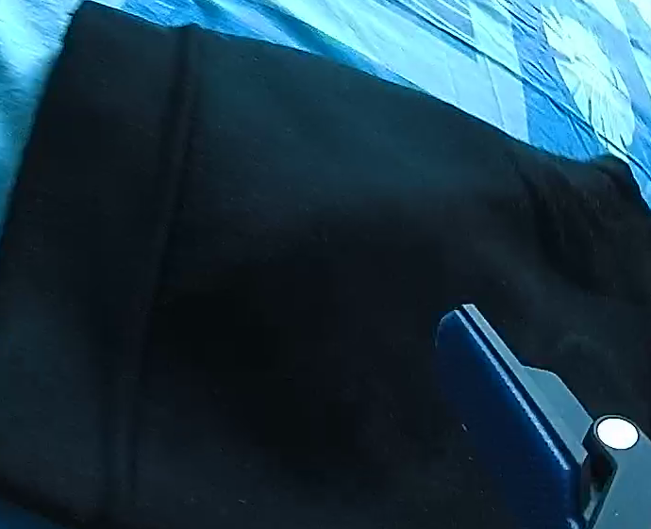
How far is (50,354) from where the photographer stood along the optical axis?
0.426 ft

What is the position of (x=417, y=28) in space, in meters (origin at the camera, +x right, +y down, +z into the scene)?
(0.053, -0.122, 0.289)

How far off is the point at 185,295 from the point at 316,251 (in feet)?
0.14

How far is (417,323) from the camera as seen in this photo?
0.19 m

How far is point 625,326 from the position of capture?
0.947 ft

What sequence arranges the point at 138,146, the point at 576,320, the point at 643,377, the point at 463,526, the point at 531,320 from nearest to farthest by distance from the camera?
the point at 138,146 < the point at 463,526 < the point at 531,320 < the point at 576,320 < the point at 643,377

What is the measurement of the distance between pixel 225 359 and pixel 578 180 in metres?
0.22

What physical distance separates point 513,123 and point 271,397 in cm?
22.2

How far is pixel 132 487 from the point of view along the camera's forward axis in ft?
0.43

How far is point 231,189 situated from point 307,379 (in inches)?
2.37

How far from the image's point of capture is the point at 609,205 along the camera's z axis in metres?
0.30

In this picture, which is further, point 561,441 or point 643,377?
point 643,377

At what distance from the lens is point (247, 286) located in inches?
6.41

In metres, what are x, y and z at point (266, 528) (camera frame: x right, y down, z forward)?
(-0.012, 0.072, 0.146)

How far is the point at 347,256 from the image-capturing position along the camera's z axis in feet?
0.59

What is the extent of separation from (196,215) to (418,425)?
0.322 feet

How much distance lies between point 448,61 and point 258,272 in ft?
0.62

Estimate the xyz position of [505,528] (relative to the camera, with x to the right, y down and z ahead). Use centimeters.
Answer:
(7.0, 9.9, 19.3)

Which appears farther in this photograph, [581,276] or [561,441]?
[581,276]

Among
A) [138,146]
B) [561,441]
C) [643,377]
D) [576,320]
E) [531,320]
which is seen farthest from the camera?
[643,377]

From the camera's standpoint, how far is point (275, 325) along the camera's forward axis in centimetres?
16.7

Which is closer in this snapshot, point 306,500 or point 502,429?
point 502,429

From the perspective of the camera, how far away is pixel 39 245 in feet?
0.45
